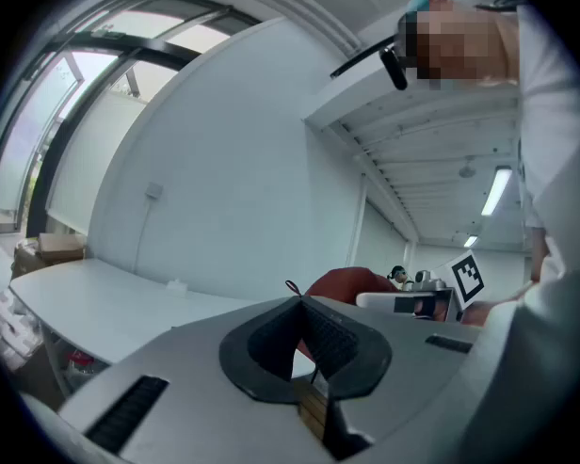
Question: is the spot at (378,232) closer than 5.4 m to the camera
Answer yes or no.
Answer: Yes

Question: is the cloth at (343,281) closer than 0.3 m to the camera
Answer yes or no.
Answer: Yes

Question: is the spot at (325,195) closer than 2 m to the camera
Answer yes or no.
Answer: Yes

Question: is the spot at (415,182) closer than 0.9 m to the camera
Answer yes or no.
Answer: No

Question: is the spot at (281,147) closer than 2 m to the camera
Answer yes or no.
Answer: Yes

Question: is the spot at (211,168) closer than 0.44 m to the camera
Answer yes or no.
Answer: No

Question: Is the spot at (324,203) or the spot at (215,262) the nearer one?
Answer: spot at (215,262)

Question: Calculate the distance from the cloth at (343,281) to the spot at (281,147). Use meters. Leave out the unit.
Answer: 1.18

